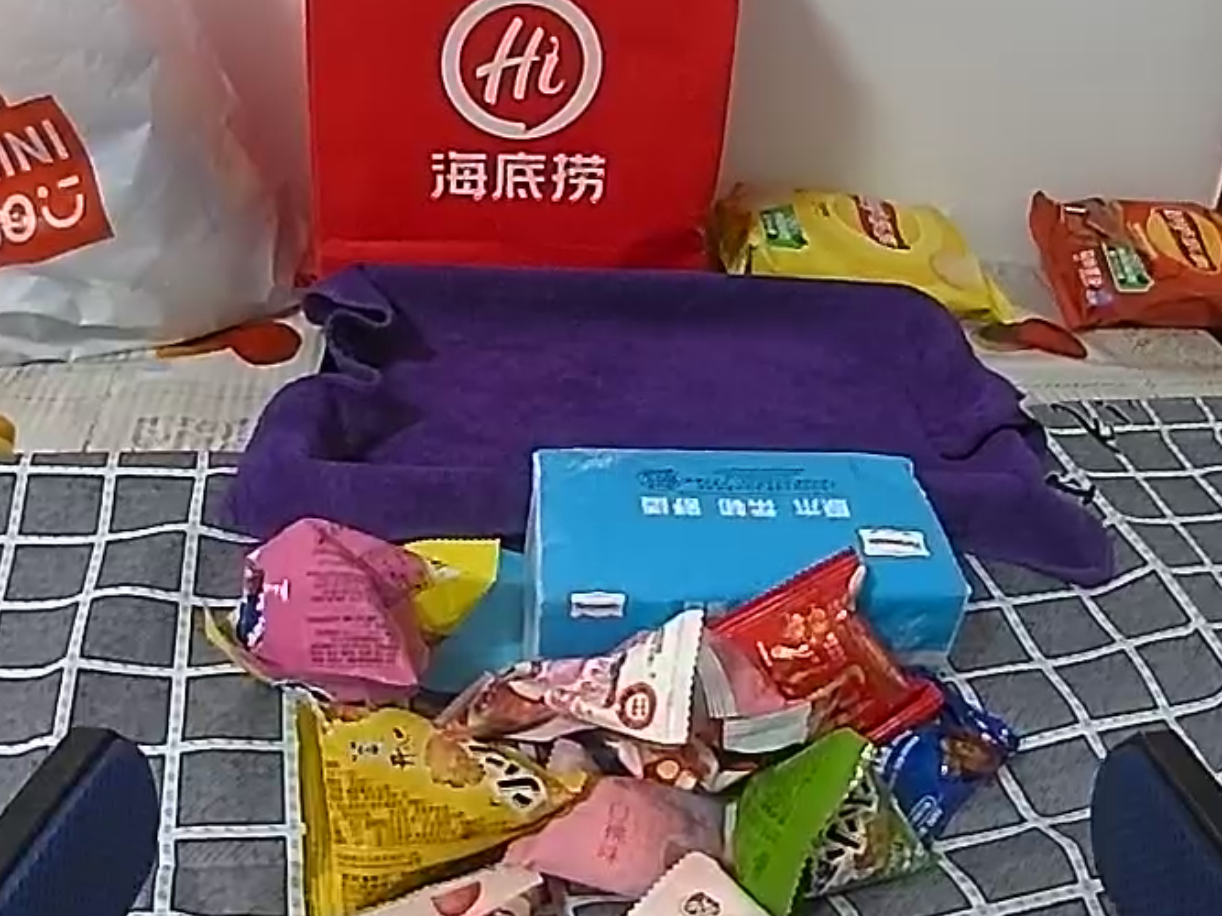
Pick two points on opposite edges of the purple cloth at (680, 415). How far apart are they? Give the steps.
Physical size ≈ 36.0 cm
Edge pixels: (281, 392), (1042, 436)
Size in the image = √((1042 - 281)² + (436 - 392)²) = 762 px
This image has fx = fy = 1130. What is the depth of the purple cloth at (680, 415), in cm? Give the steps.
Depth = focal length · physical size / size in the image = 1130 · 36.0 / 762 = 53.4 cm
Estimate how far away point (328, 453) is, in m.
0.48
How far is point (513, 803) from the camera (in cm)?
31.9
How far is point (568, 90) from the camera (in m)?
0.59
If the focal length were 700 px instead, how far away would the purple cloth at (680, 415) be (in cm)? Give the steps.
Depth = focal length · physical size / size in the image = 700 · 36.0 / 762 = 33.1 cm
